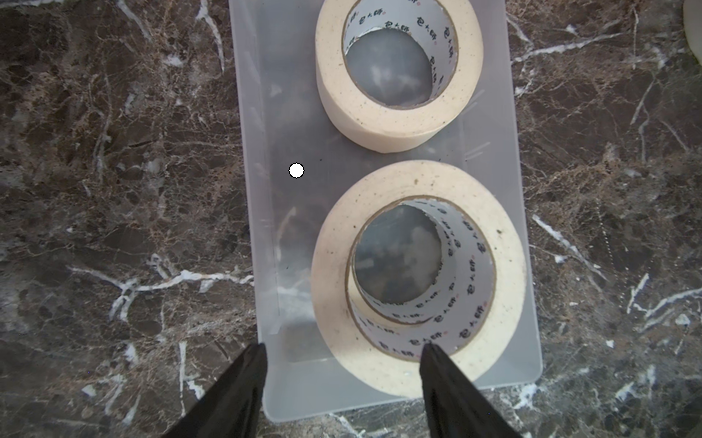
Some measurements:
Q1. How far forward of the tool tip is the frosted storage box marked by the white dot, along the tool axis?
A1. 13.1 cm

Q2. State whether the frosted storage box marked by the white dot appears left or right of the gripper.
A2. Left

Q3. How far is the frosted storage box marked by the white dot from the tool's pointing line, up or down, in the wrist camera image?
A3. Up 3.0 cm

